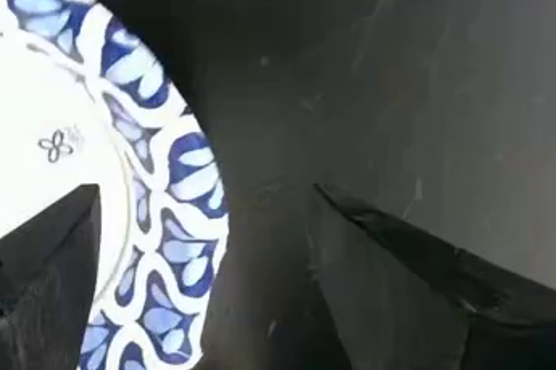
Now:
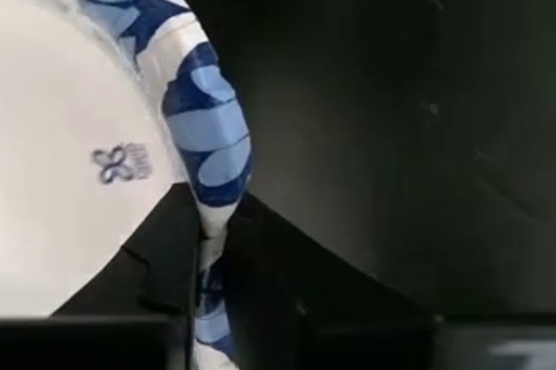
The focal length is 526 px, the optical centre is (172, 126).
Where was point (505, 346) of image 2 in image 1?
on the gripper
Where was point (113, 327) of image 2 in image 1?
on the gripper
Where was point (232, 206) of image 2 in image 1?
on the gripper
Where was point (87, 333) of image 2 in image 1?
on the gripper
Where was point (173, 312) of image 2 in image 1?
on the gripper
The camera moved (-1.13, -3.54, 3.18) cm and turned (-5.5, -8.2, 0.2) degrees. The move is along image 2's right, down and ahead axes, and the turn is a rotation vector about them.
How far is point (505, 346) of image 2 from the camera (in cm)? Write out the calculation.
Match in image 1: it moves with the camera, so can't triangulate
Depth by eye ≈ 3.4 cm
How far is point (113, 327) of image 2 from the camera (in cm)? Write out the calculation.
Match in image 1: it moves with the camera, so can't triangulate
Depth by eye ≈ 3.5 cm
